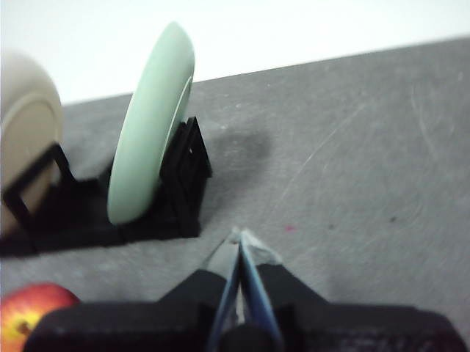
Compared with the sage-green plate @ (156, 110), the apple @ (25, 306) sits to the left in the photo.
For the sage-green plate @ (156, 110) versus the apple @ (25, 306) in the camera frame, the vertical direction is up.
